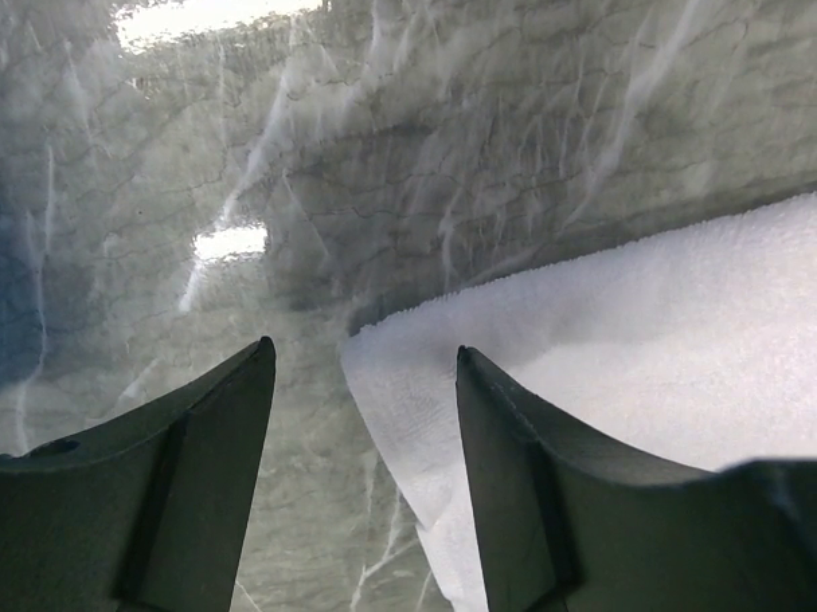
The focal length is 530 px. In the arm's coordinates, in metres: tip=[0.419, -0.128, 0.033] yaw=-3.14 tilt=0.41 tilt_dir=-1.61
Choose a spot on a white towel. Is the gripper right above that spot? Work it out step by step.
White towel: pixel (675, 337)
Going straight down, the gripper lands at: (365, 322)
Offset right in the picture ≈ 0.094 m
Offset up in the picture ≈ 0.000 m
Picture right, in the arm's axes = (cos(yaw), sin(yaw)) = (cos(-3.14), sin(-3.14)) = (-1.000, -0.002)
Picture up, in the arm's axes = (-sin(yaw), cos(yaw)) = (0.002, -1.000)
Move = offset right * picture right + offset up * picture up = 0.094 * (-1.000, -0.002) + 0.000 * (0.002, -1.000) = (-0.094, 0.000) m
Target = tip + move = (0.419, -0.128) + (-0.094, 0.000) = (0.325, -0.128) m
Length of the move = sqrt((-0.094)^2 + 0.000^2) = 0.094 m
Lined up (within 0.02 m)? 0.094 >= 0.02, so no
